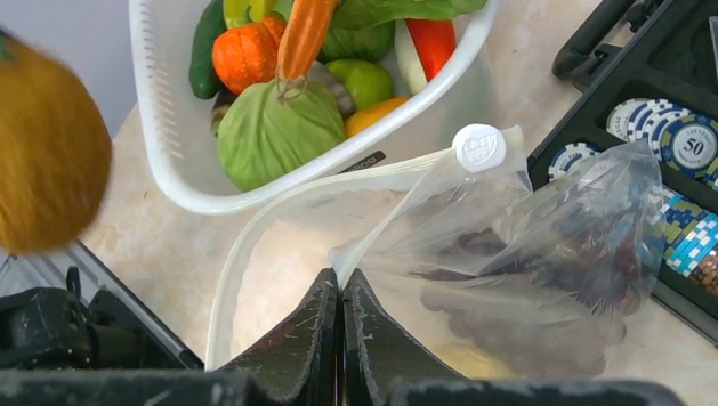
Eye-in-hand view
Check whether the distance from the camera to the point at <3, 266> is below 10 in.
No.

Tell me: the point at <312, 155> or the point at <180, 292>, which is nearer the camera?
The point at <312, 155> and the point at <180, 292> differ in depth, and the closer of them is the point at <312, 155>.

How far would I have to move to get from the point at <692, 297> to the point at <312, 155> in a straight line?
The actual distance between the point at <692, 297> and the point at <312, 155> is close to 9.8 in.

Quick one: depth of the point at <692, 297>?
Along the camera's viewing axis, the point at <692, 297> is 11.1 in out.

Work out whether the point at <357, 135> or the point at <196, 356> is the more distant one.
Of the point at <357, 135> and the point at <196, 356>, the more remote from the camera is the point at <196, 356>.

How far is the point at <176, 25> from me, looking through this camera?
The depth of the point at <176, 25> is 19.3 in.

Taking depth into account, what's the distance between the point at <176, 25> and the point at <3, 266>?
distance from the point at <176, 25> to the point at <3, 266> is roughly 18.0 in

